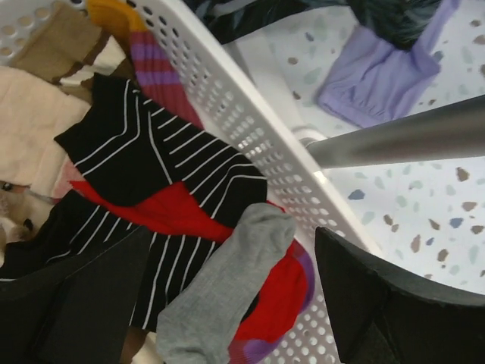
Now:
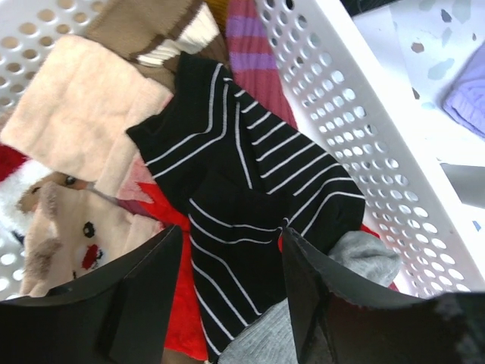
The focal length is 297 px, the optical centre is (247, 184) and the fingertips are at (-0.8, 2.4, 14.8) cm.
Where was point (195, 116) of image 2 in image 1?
[113, 122]
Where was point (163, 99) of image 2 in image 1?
[84, 111]
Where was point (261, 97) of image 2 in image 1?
[169, 105]
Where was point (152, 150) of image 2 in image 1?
[79, 152]
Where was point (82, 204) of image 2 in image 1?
[21, 205]
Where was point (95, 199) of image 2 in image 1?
[32, 200]
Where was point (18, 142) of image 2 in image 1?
out of view
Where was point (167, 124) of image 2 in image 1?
[89, 130]
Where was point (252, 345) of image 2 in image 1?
[184, 310]
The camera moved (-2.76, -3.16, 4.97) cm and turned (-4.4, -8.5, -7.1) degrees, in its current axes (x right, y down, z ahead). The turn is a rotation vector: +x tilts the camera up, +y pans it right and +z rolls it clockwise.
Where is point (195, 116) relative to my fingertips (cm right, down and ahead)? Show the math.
Match in image 1: (113, 122)
Lens distortion: small
With the camera's turn undone = (113, 122) rotated by (4.4, 8.5, 7.1) degrees = (170, 89)
Disparity in y = 89 - 116 = -27 px
Pixels from centre = 89 - 184 = -95 px
Depth = (focal length · move down - pixels from centre · move ahead) / disparity = (297 · (-3.16) - (-95) · 4.97) / (-27) = (-938.52 - (-472.15)) / (-27) = -466.37 / (-27) = 17.3 cm
Right of the camera = (x - centre x) · depth / focal length = (195 - 247) · 17.3 / 297 = -3.0 cm
Down from the camera = (y - centre y) · depth / focal length = (116 - 184) · 17.3 / 297 = -4.0 cm
From the fingertips = (right, down, depth) - fingertips = (-3.0, -4.0, 17.3) - (-0.8, 2.4, 14.8) = (-2.2, -6.4, 2.5) cm
Would closing now pinch that exact spot? no
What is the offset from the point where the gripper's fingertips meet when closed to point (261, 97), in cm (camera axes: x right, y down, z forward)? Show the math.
Match in image 1: (169, 105)
Lens distortion: small
With the camera's turn undone = (169, 105) rotated by (4.4, 8.5, 7.1) degrees = (225, 76)
Disparity in x = 225 - 261 = -36 px
Pixels from centre = 225 - 247 = -22 px
Depth = (focal length · move right - pixels from centre · move ahead) / disparity = (297 · (-2.76) - (-22) · 4.97) / (-36) = (-819.72 - (-109.34)) / (-36) = -710.38 / (-36) = 19.7 cm
Right of the camera = (x - centre x) · depth / focal length = (261 - 247) · 19.7 / 297 = 0.9 cm
Down from the camera = (y - centre y) · depth / focal length = (97 - 184) · 19.7 / 297 = -5.8 cm
From the fingertips = (right, down, depth) - fingertips = (0.9, -5.8, 19.7) - (-0.8, 2.4, 14.8) = (1.7, -8.2, 4.9) cm
Would closing now pinch that exact spot? no
